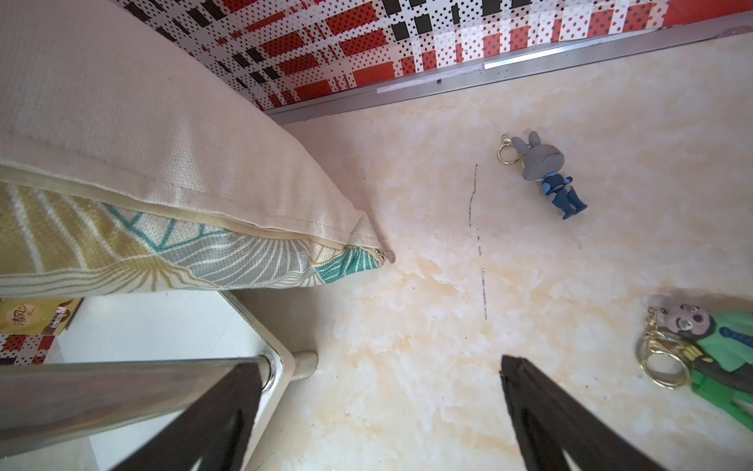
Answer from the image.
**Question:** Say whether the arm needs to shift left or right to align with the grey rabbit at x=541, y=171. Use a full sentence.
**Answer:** From the hand's current position, the grey rabbit at x=541, y=171 is to the right.

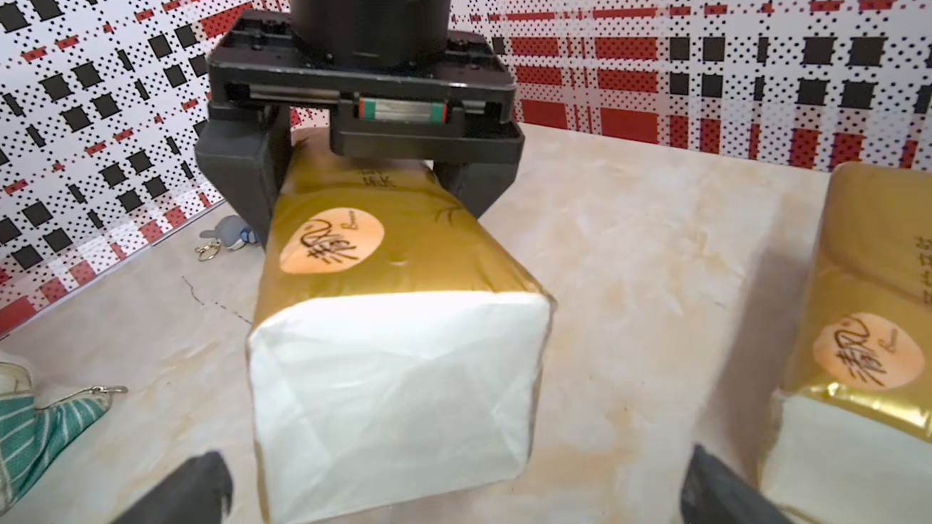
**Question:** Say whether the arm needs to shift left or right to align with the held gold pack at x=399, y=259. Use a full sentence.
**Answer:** From the hand's current position, the held gold pack at x=399, y=259 is to the left.

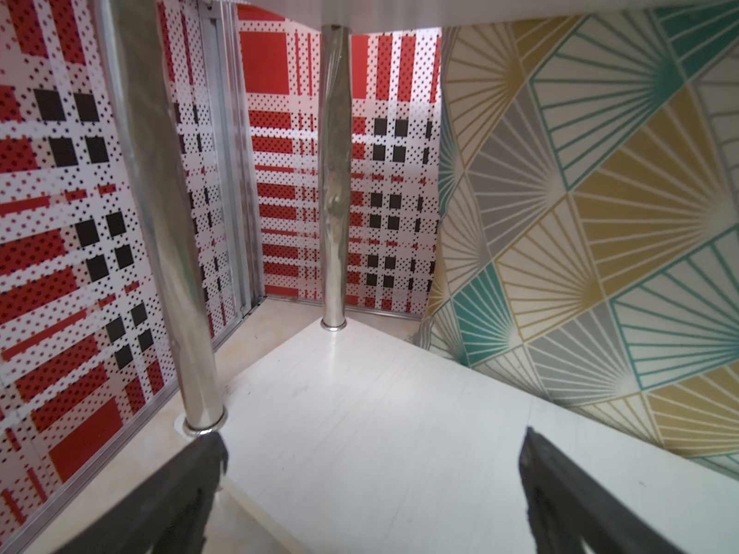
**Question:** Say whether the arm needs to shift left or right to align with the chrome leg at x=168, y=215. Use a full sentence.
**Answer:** From the hand's current position, the chrome leg at x=168, y=215 is to the left.

